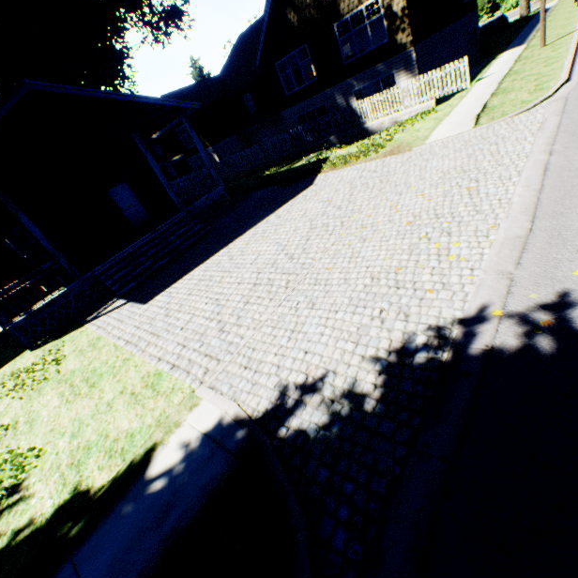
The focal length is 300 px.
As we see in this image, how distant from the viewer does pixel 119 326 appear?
8540mm

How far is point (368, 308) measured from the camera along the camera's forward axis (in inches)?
182

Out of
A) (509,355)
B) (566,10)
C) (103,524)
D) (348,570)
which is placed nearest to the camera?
(348,570)

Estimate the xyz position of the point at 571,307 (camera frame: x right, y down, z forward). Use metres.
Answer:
(3.10, 0.20, 3.31)

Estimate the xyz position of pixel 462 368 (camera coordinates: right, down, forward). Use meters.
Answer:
(1.88, 0.86, 3.28)

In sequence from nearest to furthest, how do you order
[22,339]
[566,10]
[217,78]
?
[22,339], [566,10], [217,78]

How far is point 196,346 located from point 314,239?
3872 mm

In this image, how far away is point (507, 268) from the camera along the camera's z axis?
13.6ft

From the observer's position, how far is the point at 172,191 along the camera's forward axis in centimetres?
1300

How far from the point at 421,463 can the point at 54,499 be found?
16.4 feet

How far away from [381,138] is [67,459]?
1485cm

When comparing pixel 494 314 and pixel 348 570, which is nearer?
pixel 348 570

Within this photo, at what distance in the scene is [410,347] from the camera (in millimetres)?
3756

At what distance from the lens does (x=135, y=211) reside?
16.7 m

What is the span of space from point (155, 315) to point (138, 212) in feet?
36.7

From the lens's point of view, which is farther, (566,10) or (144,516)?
(566,10)

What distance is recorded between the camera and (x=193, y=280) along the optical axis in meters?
9.01

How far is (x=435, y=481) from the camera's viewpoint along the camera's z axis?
2569 mm

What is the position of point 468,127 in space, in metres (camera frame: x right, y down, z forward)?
(5.59, -5.04, 9.37)

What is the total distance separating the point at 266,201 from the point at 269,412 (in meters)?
10.7

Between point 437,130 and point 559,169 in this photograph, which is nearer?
point 559,169

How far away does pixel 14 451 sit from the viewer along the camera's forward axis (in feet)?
18.2

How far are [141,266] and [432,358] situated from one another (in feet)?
35.9
